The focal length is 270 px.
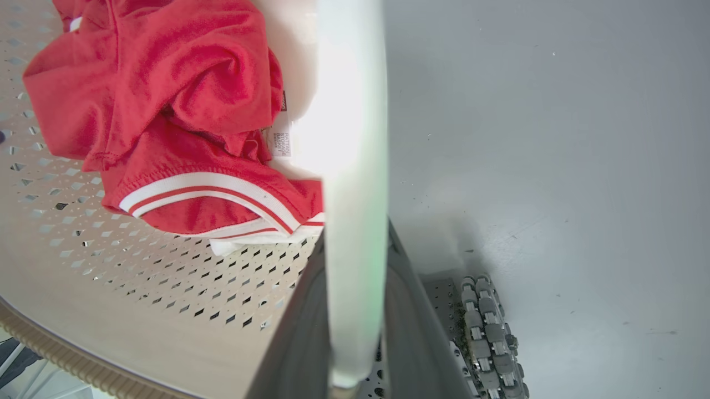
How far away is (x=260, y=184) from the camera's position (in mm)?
204

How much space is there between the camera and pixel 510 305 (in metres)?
0.50

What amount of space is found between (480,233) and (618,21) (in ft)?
1.11

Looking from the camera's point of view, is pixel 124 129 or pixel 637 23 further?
pixel 637 23

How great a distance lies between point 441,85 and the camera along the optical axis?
1.349 feet

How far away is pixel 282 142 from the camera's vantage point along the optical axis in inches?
9.41

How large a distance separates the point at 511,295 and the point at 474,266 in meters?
0.09

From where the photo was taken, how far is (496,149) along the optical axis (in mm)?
420

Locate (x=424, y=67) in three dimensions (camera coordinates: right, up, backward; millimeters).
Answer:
(108, 195, -409)

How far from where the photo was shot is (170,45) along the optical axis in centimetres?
17.5

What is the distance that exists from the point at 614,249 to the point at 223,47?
577 mm

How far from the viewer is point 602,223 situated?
410 mm

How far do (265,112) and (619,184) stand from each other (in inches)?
19.48

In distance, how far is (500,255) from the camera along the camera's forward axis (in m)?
0.48

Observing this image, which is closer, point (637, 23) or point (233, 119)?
point (233, 119)

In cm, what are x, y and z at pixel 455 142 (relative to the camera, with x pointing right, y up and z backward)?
(16.2, 8.7, -43.2)

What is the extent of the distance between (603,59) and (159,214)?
0.53 m

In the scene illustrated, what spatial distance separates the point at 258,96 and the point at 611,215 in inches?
20.33

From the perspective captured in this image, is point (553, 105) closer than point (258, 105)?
No

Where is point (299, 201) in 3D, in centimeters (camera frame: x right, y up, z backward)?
(-4.2, -0.4, -21.8)

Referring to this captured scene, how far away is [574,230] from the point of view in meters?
0.42
